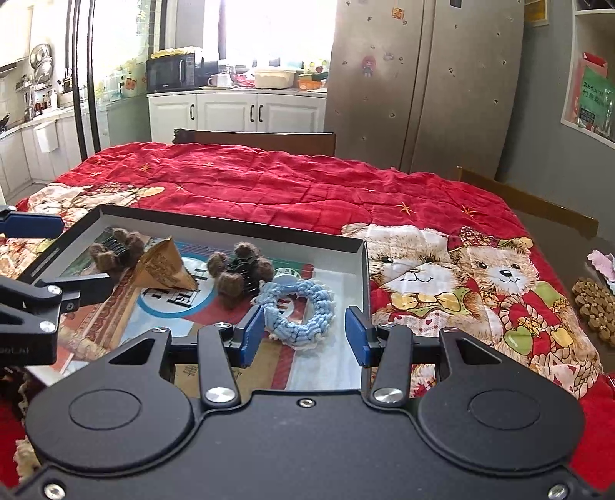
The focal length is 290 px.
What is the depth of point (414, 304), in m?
0.250
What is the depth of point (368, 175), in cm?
49.9
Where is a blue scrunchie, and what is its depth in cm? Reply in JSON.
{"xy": [304, 335], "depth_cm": 19.7}
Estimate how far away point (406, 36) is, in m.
0.968
